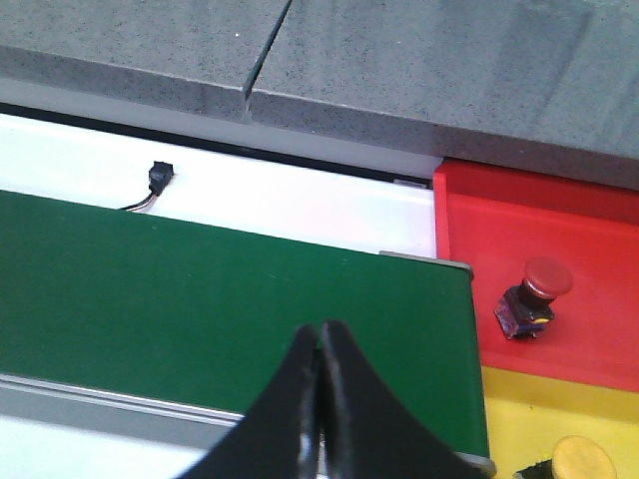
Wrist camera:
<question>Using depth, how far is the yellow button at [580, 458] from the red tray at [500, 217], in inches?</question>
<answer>They're about 11.9 in apart.</answer>
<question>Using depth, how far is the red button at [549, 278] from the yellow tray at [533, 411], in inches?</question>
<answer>They're about 4.2 in apart.</answer>
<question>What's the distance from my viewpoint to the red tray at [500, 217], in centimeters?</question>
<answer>55.4 cm from the camera.</answer>
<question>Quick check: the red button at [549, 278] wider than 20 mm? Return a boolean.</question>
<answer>True</answer>
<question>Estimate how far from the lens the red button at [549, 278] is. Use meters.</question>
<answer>Depth: 0.396 m.</answer>
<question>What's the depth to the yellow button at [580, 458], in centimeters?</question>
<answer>Close to 29.8 cm.</answer>
